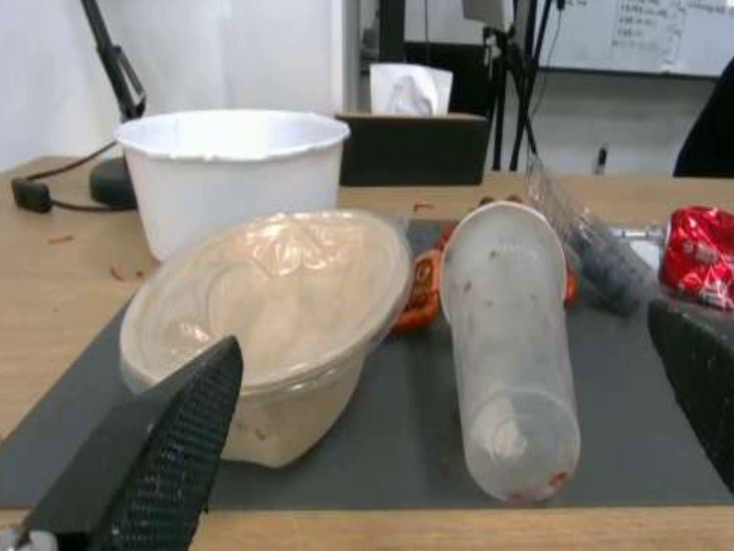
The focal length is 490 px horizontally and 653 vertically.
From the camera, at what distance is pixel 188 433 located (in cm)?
9.4

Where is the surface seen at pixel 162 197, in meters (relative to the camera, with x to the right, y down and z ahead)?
(-0.173, -0.049, 0.429)

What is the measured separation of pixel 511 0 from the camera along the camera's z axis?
1220mm

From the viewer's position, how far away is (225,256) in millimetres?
329

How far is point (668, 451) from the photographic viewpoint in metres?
0.270

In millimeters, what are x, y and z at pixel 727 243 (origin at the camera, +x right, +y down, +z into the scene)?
(329, -22, 423)

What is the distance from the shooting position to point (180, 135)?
0.563 meters

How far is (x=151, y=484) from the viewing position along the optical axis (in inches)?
3.22

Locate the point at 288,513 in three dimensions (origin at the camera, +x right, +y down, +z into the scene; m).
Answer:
(-0.038, 0.087, 0.239)

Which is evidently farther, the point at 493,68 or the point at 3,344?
the point at 493,68

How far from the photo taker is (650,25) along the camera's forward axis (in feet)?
7.812

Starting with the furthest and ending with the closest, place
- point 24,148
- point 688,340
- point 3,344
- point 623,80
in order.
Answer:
point 623,80
point 24,148
point 3,344
point 688,340

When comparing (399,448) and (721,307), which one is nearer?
(399,448)

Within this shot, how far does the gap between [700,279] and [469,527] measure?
0.331m

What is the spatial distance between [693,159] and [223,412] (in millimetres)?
2127

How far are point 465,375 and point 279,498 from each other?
0.344 feet

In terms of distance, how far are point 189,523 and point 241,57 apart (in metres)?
0.748

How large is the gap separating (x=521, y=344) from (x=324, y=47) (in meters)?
0.599

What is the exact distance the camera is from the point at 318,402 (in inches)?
9.74

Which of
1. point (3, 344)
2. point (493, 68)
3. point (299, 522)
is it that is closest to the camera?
point (299, 522)

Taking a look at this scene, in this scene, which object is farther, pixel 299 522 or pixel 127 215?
pixel 127 215

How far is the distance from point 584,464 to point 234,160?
30.7 centimetres

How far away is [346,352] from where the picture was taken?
22.5 centimetres
